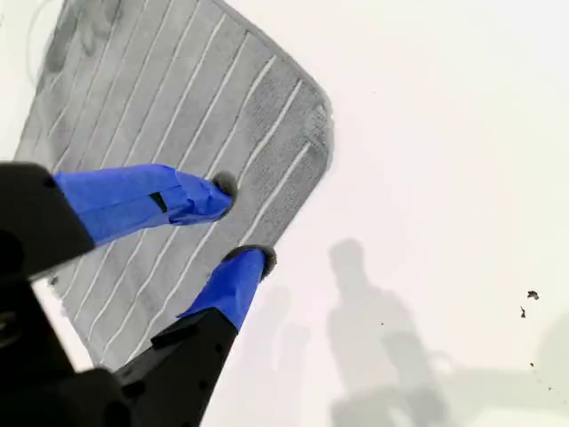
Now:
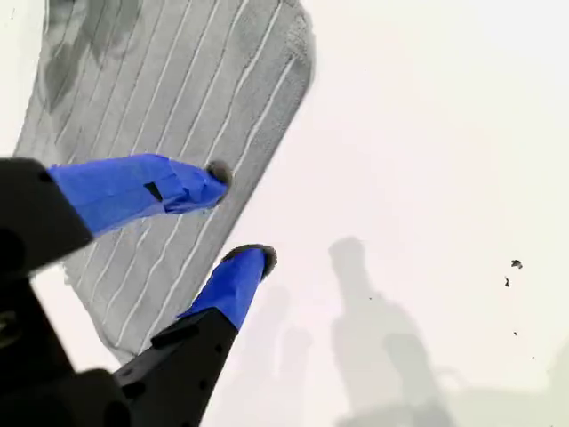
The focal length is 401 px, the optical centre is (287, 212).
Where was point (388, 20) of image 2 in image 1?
[392, 47]
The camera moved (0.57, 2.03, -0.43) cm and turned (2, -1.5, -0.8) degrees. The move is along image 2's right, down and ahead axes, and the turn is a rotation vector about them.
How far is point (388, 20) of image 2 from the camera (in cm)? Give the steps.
In image 1: (392, 47)
Lens distortion: small
Without the rotation = (392, 47) rotated by (-2, 1.5, 0.8) degrees = (404, 64)
Parallax in y = 64 − 20 = 44 px
Pixels from centre = 64 − 212 = -148 px
Depth = (focal length × move down − pixels from centre × move ahead) / parallax = (401 × 2.03 − (-148) × (-0.43)) / 44 = (814.03 − 63.64) / 44 = 750.39 / 44 = 17.1 cm
